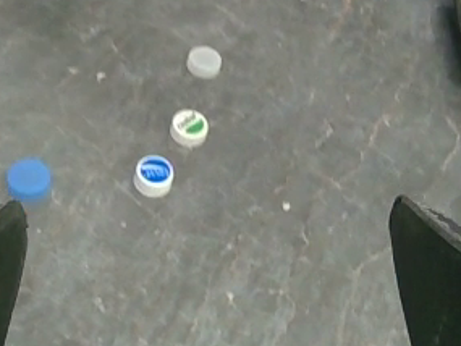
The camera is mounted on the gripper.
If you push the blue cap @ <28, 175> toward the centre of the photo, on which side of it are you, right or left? left
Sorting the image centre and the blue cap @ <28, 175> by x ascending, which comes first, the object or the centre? the object
